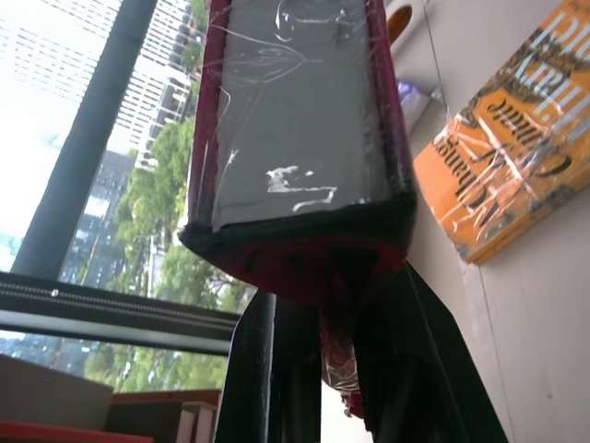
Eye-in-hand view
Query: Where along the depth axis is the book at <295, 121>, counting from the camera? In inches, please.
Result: 2.2 in
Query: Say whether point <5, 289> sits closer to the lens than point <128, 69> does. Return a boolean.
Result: true
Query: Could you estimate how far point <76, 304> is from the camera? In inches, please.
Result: 28.1 in
